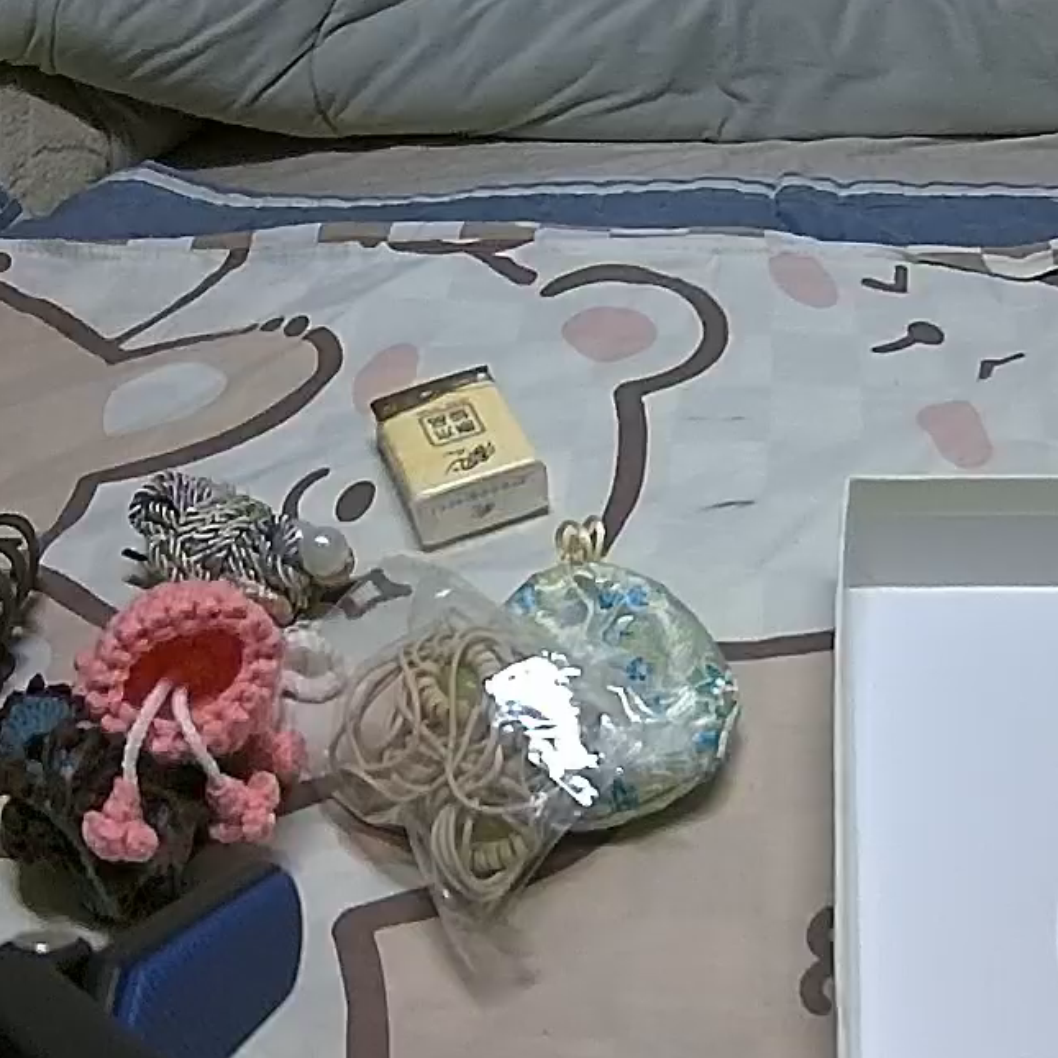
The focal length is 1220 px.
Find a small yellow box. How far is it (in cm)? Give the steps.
Location: (451, 443)
Endpoints: (392, 478), (524, 433)
Span in pixels = √((524 − 392)² + (478 − 433)²) = 139 px
True span ≈ 5.5 cm
Depth = focal length × true span ÷ span in pixels = 1220 × 5.5 ÷ 139 = 48.3 cm
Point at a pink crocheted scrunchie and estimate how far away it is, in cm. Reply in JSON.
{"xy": [177, 673], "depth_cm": 32.9}
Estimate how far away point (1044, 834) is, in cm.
36.3
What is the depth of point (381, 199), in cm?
69.7
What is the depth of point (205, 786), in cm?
32.9
